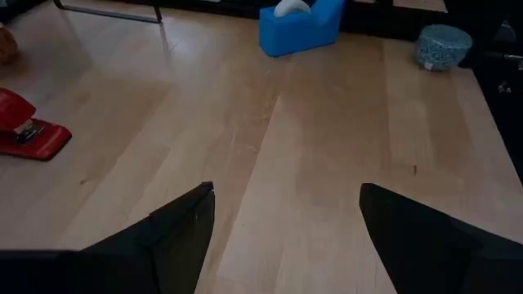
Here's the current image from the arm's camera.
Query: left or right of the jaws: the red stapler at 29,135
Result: Left
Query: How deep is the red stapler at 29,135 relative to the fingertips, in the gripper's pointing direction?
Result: 14.6 cm
